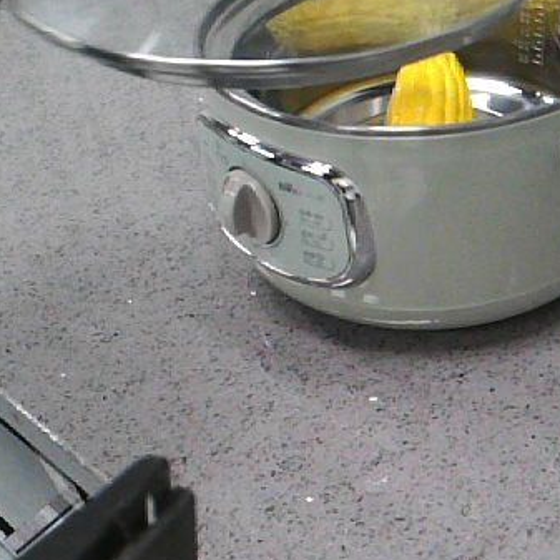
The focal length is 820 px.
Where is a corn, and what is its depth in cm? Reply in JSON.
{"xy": [431, 95], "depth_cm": 46.2}
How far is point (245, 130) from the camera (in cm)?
38.2
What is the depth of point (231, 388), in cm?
42.5
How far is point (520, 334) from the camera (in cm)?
43.7
